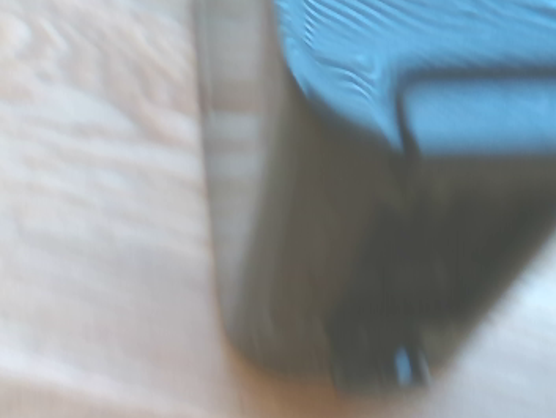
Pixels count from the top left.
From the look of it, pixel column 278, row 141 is 0.19 m from the camera.
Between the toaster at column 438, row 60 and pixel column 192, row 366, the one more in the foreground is the toaster at column 438, row 60.
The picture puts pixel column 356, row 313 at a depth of 0.25 m.
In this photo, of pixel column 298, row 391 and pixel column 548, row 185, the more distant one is pixel column 298, row 391.
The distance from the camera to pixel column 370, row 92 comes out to 0.17 m.
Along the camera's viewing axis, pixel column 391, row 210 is 0.19 m out.
